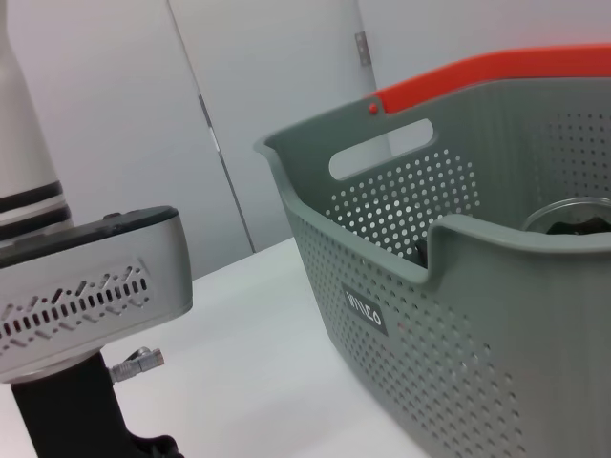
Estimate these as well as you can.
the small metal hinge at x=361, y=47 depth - 0.778 m
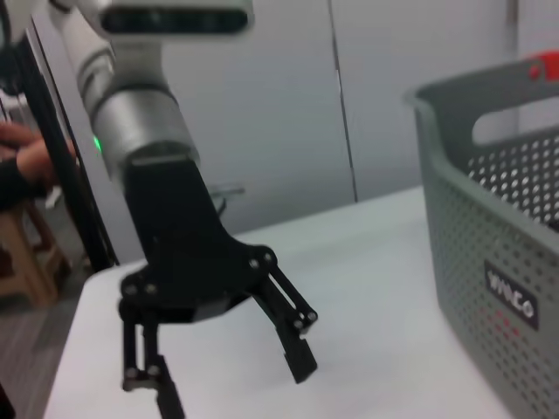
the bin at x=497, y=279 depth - 0.320 m
